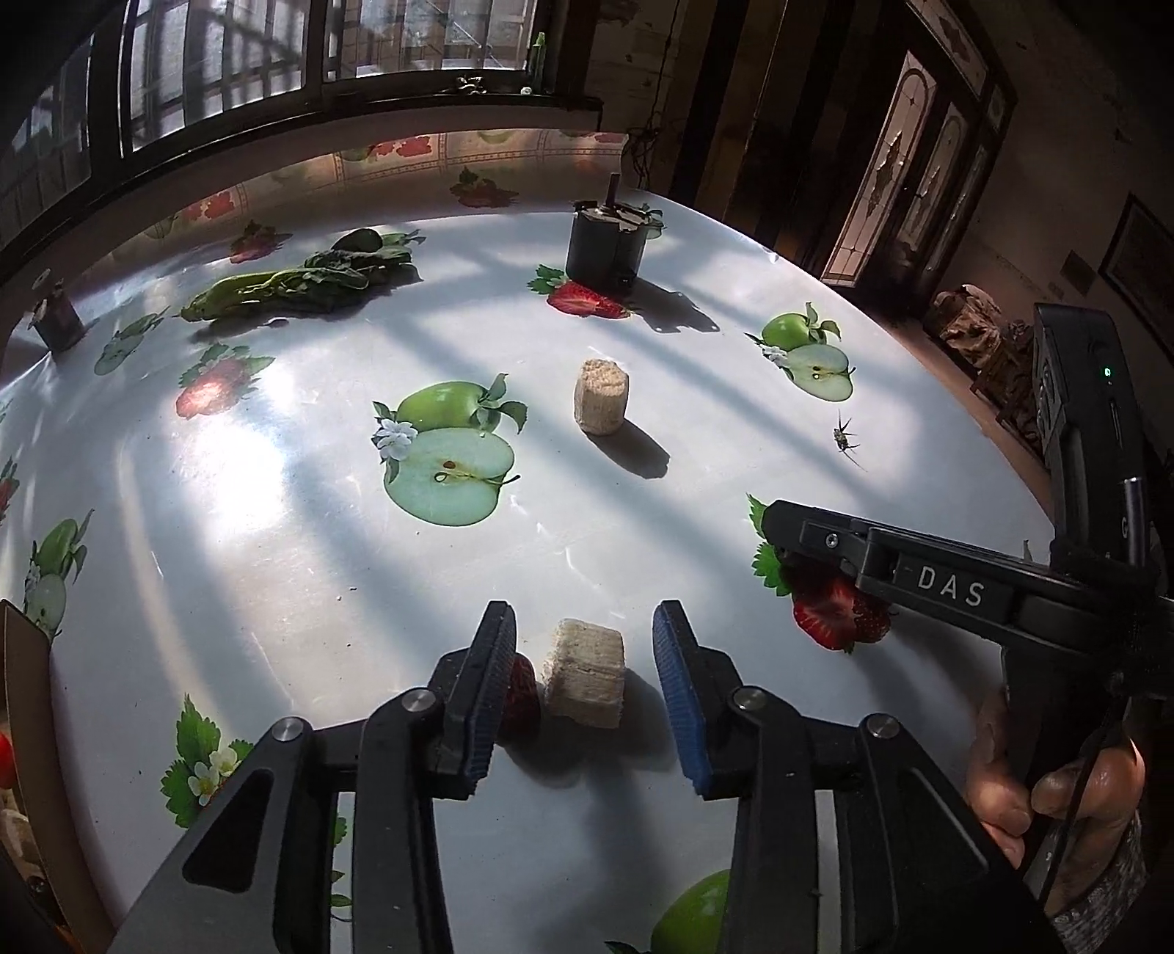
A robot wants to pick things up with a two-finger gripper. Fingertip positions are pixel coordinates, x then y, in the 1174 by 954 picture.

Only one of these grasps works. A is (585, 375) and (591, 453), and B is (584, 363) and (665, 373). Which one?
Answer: A

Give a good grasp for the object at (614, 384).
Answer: [[551, 401], [643, 423]]

